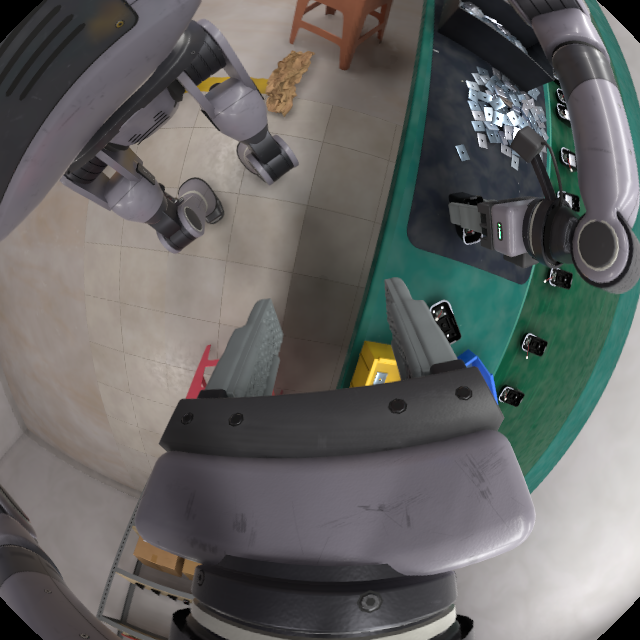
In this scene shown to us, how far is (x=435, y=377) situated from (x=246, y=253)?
3.571ft

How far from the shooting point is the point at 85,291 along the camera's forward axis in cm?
101.2

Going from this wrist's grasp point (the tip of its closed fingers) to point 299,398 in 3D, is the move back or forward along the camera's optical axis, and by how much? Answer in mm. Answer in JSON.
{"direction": "back", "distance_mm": 86}

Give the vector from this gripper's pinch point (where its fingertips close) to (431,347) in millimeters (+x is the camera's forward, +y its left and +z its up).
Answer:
(-68, -34, -17)

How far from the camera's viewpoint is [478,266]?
365 millimetres

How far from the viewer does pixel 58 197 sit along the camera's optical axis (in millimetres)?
797

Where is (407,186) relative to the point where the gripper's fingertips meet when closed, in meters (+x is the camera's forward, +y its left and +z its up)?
(0.166, -0.120, 0.186)

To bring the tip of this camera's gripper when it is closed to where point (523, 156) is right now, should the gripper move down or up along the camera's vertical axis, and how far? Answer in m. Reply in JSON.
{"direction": "up", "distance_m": 0.136}

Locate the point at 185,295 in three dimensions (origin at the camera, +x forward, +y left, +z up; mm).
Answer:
(1085, 634, 116)

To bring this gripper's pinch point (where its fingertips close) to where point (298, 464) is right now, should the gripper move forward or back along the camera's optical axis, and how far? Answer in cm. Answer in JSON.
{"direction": "back", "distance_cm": 10.3}

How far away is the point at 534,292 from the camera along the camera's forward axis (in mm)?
394

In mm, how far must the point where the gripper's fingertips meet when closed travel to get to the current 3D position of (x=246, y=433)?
103

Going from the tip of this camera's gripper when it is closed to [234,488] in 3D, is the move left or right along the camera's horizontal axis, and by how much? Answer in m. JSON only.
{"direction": "left", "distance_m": 0.025}

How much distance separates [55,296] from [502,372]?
2.171m

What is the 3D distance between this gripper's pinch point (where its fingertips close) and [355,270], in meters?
0.992

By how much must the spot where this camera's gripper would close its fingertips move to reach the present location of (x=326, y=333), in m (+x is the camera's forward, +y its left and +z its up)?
(1.048, -0.024, -0.071)

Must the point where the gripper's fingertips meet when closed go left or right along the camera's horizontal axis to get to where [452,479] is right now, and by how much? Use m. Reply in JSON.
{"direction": "right", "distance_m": 0.020}

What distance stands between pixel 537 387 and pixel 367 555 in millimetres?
748

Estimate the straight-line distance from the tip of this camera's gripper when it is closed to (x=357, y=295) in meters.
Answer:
1.015

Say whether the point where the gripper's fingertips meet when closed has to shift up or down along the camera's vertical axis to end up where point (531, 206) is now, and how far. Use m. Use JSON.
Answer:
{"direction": "up", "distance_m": 0.098}
